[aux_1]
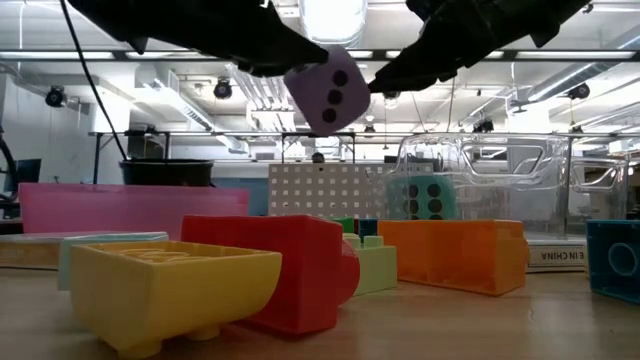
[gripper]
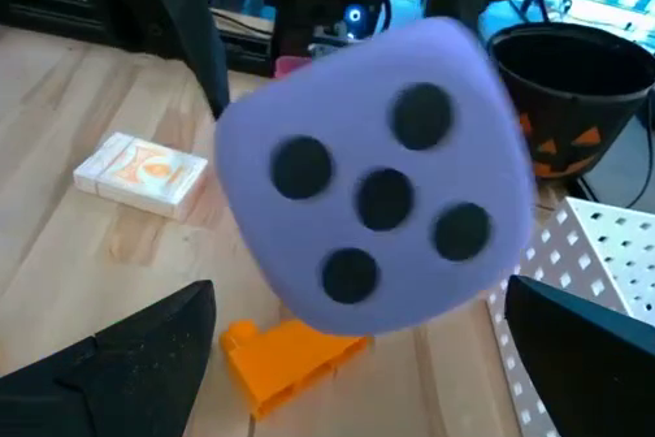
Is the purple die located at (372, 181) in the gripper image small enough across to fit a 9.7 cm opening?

Yes.

